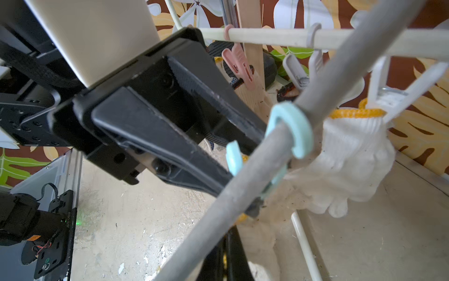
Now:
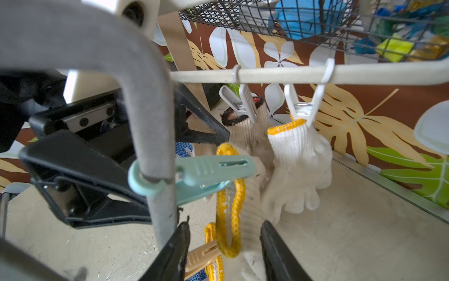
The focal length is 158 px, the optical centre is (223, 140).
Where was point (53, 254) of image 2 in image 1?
[112, 201]
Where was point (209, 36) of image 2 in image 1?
[275, 4]
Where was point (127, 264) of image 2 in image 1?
[167, 229]
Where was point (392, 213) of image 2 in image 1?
out of view
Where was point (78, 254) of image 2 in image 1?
[130, 207]
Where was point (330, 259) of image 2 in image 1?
out of view
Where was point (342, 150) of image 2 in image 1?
[438, 169]
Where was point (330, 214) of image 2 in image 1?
[405, 245]
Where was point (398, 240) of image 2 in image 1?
out of view
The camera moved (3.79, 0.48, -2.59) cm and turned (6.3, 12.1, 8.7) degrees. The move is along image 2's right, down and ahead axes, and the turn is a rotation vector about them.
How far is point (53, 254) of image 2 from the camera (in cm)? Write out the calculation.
Same point in image 1: (112, 201)
Lens distortion: small, but non-square pixels can throw off triangulation
Depth ≈ 36.7 cm
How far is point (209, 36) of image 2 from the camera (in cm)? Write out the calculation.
Same point in image 1: (275, 4)
Lens distortion: small, but non-square pixels can throw off triangulation
Depth ≈ 48.0 cm
